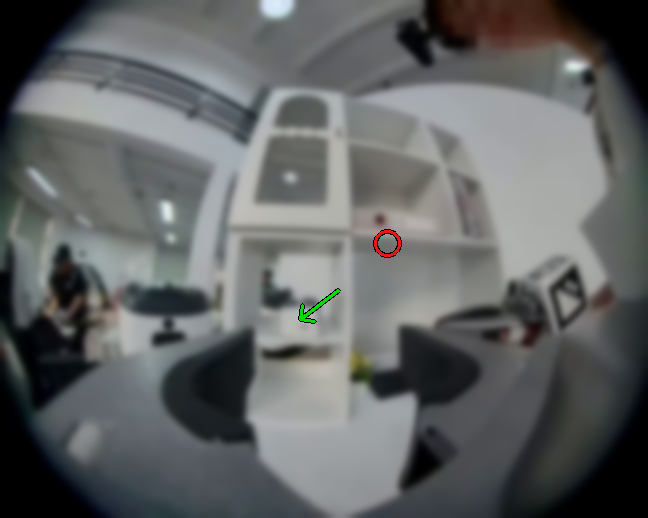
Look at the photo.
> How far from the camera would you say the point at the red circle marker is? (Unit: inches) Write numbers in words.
eighteen inches
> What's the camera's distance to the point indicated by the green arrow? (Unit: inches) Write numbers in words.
twelve inches
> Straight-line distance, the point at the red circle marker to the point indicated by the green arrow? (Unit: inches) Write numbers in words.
thirteen inches
